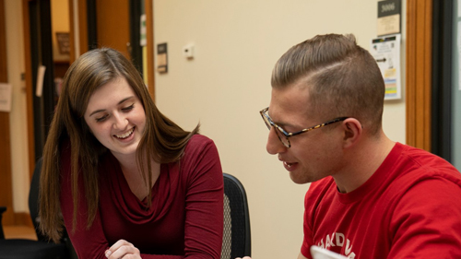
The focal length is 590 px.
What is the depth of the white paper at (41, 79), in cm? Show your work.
Opposite edges: (42, 65), (37, 97)
Physical span ~ 33.8 cm
Span in pixels = sqrt((42 - 37)**2 + (97 - 65)**2) = 32 px
Depth = focal length * physical span / span in pixels = 590 * 33.8 / 32 = 623.2 cm
